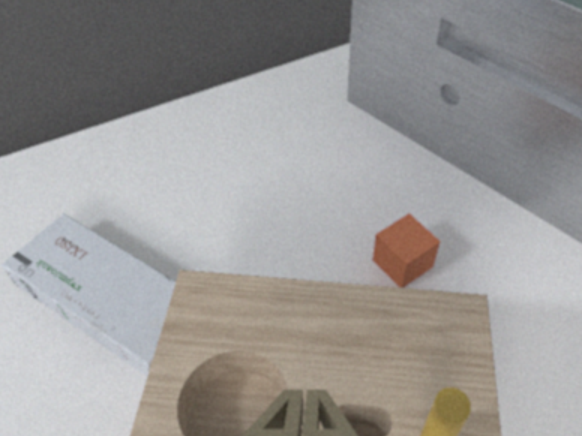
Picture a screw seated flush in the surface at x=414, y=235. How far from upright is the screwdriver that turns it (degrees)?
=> about 0 degrees
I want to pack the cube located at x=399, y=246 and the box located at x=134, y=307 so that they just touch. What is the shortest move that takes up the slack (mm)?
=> about 95 mm
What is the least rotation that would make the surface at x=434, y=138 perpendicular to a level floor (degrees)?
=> about 0 degrees
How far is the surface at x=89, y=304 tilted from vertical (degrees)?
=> about 90 degrees
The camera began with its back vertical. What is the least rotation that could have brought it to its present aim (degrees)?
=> about 51 degrees
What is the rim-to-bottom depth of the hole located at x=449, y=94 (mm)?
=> about 4 mm
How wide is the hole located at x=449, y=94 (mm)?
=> about 14 mm
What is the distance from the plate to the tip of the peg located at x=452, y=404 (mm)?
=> about 37 mm
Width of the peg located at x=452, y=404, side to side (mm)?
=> about 11 mm
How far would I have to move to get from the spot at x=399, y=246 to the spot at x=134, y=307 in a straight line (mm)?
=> about 138 mm
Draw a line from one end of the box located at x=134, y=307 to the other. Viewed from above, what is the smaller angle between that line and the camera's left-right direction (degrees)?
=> about 35 degrees
